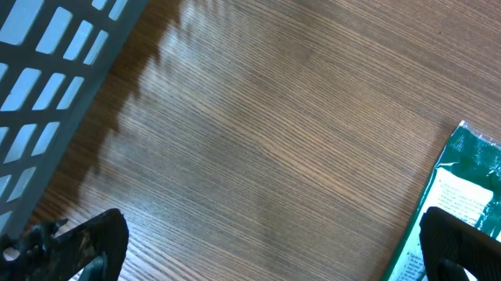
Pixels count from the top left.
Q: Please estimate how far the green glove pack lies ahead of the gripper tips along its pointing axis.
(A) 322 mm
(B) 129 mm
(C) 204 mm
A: (B)
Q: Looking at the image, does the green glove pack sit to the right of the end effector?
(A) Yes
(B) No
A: (A)
